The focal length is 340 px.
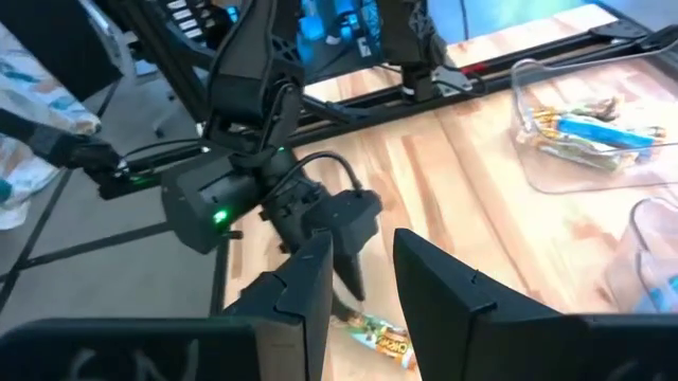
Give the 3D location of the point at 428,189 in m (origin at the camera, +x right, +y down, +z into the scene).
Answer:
(0.136, 0.002, 0.510)

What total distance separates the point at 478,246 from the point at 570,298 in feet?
0.361

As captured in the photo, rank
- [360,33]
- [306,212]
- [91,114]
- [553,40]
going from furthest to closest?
[91,114]
[360,33]
[553,40]
[306,212]

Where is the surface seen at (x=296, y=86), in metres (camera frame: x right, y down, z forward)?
(-0.036, -0.091, 0.307)

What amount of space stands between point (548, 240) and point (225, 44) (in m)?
0.422

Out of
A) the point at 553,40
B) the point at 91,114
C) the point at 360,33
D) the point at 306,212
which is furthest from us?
the point at 91,114

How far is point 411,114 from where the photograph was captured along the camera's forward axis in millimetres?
617

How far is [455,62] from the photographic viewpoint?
26.74 inches

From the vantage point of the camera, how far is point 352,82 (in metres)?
0.727

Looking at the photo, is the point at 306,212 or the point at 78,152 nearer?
the point at 306,212

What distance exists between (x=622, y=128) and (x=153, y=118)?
9.055ft

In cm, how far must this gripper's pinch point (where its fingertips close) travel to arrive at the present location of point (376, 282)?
34.8

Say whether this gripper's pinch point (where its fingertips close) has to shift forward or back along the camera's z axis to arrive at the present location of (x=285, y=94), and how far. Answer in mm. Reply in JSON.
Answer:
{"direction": "forward", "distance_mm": 187}

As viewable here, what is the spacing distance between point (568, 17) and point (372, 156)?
1.666 ft

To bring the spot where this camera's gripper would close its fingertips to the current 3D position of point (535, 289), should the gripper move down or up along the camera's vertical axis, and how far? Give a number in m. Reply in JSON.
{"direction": "down", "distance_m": 0.096}

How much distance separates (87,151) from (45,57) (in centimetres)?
270.2

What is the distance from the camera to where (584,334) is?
3.6 cm

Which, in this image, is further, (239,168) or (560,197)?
(560,197)

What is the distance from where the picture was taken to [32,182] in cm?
232.9

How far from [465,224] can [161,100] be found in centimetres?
282.3

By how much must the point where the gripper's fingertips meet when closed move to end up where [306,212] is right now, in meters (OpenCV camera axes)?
(-0.039, 0.004, 0.221)

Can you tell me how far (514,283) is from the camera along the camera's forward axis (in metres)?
0.398

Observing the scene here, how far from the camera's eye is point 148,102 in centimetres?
273.3

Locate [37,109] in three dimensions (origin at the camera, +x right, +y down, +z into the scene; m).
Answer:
(-2.062, -0.546, 2.362)

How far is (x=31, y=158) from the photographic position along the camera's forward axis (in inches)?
92.77

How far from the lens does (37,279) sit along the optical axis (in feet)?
5.785
